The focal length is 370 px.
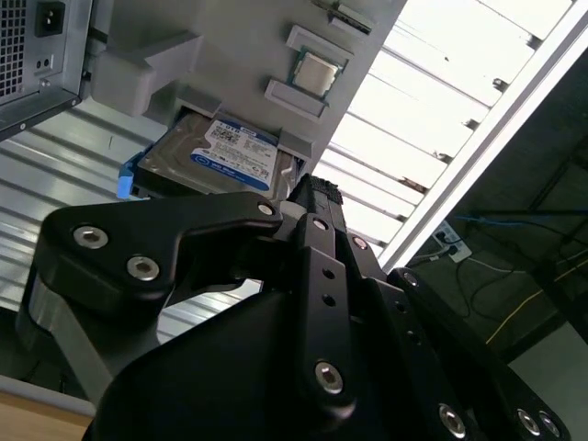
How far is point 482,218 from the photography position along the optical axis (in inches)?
51.81

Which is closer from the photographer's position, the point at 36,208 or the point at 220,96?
the point at 220,96

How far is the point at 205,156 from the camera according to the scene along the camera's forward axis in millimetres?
257

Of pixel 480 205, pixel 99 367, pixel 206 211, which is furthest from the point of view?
pixel 480 205

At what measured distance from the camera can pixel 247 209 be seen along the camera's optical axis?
0.108 meters

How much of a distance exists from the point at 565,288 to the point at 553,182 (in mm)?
442

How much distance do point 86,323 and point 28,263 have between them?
19.96 inches

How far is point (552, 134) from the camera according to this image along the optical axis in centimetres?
115.9

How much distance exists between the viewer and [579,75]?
41.90 inches

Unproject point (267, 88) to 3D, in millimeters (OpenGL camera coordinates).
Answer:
(-22, 115, -322)

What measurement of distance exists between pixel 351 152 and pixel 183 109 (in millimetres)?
166

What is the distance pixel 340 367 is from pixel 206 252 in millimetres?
49

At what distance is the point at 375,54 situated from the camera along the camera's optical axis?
0.313 metres

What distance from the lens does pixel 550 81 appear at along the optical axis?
324 mm

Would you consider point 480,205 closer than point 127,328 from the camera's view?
No

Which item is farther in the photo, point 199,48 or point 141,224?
point 199,48

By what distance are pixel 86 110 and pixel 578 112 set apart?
1.350 meters

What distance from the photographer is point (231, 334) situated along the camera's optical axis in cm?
7.2

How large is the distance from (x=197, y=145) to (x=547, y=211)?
1368mm

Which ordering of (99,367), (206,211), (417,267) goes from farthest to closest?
(417,267) → (206,211) → (99,367)

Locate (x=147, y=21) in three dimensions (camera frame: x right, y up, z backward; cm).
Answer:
(-12.4, 16.8, -30.8)

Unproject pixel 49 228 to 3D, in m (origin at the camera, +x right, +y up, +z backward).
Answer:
(-0.047, -0.002, -0.070)

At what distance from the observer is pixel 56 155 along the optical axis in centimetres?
38.7
